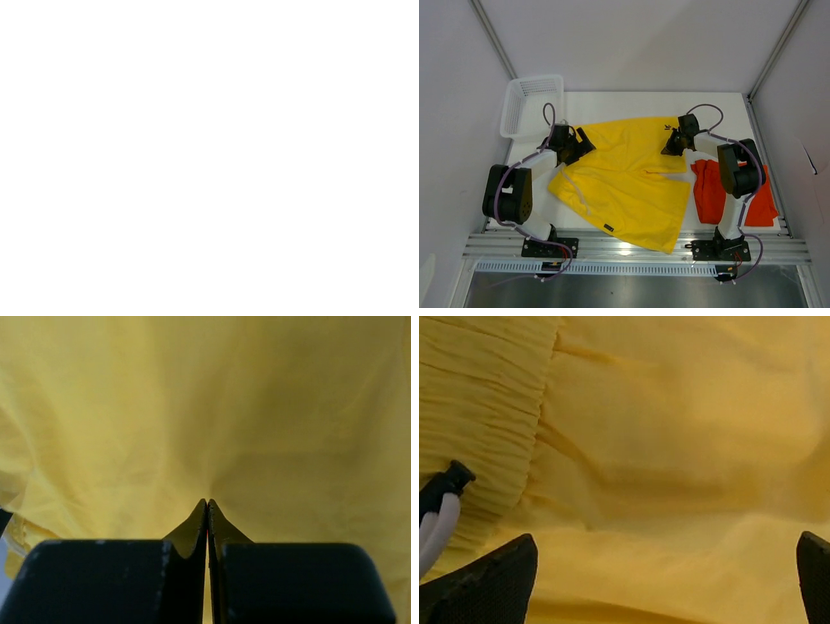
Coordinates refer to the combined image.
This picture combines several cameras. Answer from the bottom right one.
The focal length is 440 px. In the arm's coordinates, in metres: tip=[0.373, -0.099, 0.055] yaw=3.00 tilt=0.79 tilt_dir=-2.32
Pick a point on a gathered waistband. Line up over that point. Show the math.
Gathered waistband: pixel (451, 385)
Where the gripper would land: (617, 512)
Error right in the image ~ -0.057 m
Error up in the image ~ 0.052 m
Image right, in the arm's axes = (cos(yaw), sin(yaw)) = (cos(3.00), sin(3.00)) = (-0.990, 0.141)
Image up, in the arm's axes = (-sin(yaw), cos(yaw)) = (-0.141, -0.990)
Move = error right * image right + error up * image up = -0.057 * (-0.990, 0.141) + 0.052 * (-0.141, -0.990) = (0.049, -0.060) m
Target = tip + move = (0.373, -0.099) + (0.049, -0.060) = (0.422, -0.159) m
Length of the move = sqrt(0.049**2 + (-0.060)**2) = 0.077 m
Lined up to begin with (within 0.02 m)? 0.077 >= 0.02, so no
